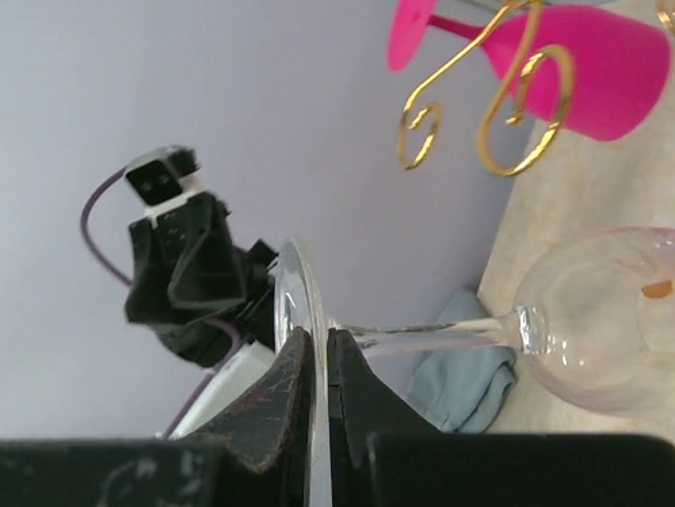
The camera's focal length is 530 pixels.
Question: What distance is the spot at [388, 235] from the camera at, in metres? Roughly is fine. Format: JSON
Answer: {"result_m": 0.88}

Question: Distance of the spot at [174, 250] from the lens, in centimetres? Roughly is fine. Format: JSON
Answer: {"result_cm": 45}

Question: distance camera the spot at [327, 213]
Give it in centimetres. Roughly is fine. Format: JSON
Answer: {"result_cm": 85}

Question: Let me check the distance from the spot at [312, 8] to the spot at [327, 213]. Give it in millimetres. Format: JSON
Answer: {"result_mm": 302}

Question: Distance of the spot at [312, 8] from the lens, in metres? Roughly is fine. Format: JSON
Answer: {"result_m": 0.77}

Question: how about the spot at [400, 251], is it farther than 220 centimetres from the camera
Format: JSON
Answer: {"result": false}

